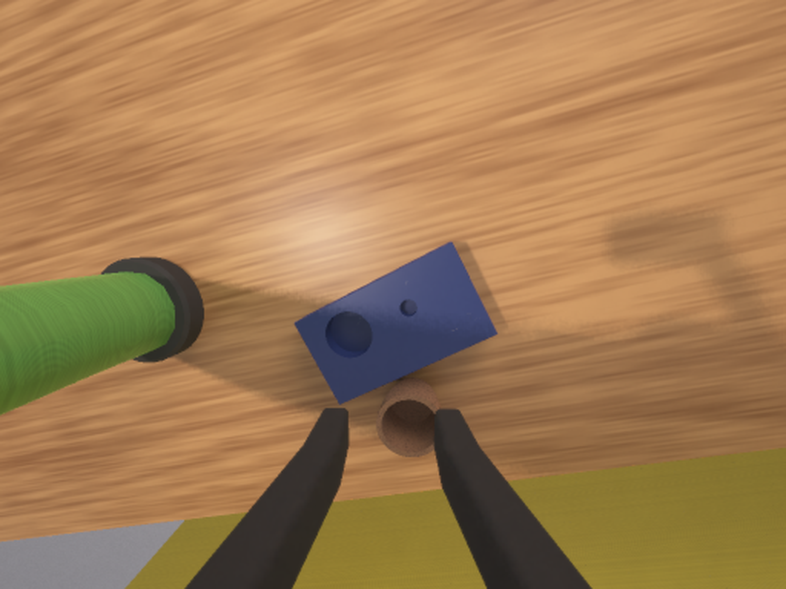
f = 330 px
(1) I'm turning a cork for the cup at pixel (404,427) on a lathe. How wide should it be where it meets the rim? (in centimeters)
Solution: 4.1 centimeters
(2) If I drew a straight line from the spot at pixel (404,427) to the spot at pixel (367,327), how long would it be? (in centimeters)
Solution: 8.7 centimeters
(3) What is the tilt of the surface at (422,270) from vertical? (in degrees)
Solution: 90 deg
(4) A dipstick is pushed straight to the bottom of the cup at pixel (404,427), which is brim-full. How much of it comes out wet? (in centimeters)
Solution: 3.4 centimeters
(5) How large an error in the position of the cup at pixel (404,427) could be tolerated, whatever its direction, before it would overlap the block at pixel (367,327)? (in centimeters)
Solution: 0.7 centimeters
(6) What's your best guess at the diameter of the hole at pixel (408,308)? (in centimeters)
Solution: 1.3 centimeters
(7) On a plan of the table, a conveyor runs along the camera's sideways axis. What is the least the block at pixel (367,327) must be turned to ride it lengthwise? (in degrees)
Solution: 28 deg
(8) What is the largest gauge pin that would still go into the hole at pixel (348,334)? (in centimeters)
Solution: 3.6 centimeters
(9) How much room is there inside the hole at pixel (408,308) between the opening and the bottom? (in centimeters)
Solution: 0.8 centimeters
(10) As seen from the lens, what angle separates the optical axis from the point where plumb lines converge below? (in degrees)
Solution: 12 deg
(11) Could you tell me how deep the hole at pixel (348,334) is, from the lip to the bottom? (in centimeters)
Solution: 1.4 centimeters
